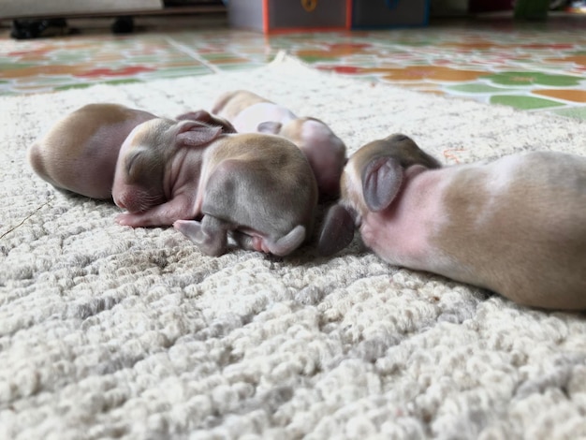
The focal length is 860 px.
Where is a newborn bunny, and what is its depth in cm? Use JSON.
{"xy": [215, 186], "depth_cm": 31.2}
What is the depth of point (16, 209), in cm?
34.9
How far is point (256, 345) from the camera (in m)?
0.263
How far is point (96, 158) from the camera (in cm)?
35.1
